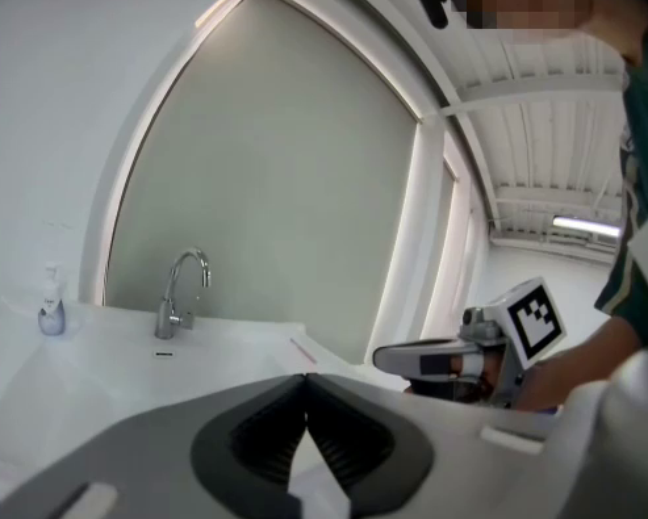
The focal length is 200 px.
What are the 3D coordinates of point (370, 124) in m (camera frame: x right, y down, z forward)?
(0.305, -0.859, 1.149)

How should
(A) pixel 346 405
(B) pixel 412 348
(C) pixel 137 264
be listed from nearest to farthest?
1. (A) pixel 346 405
2. (B) pixel 412 348
3. (C) pixel 137 264

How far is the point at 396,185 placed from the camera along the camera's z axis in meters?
1.390

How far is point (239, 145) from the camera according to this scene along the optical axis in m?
0.674

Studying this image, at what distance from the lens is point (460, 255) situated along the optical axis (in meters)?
2.106

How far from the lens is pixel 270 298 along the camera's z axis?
82.7cm

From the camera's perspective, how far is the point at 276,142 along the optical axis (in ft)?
2.533

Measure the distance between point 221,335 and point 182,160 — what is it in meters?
0.608

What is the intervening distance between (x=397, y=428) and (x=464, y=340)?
194mm

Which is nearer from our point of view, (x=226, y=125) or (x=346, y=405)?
(x=346, y=405)

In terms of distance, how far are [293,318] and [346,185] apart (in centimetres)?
75.1

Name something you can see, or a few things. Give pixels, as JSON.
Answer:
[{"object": "basin", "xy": [72, 392]}]

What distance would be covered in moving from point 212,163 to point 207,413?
0.783 metres

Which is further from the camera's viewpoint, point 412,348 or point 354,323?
point 354,323

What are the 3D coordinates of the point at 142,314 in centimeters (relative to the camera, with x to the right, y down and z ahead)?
(-49.1, 14.1, 39.3)

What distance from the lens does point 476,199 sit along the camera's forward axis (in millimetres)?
2548

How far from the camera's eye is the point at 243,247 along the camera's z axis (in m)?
0.729

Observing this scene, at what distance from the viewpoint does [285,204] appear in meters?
0.833
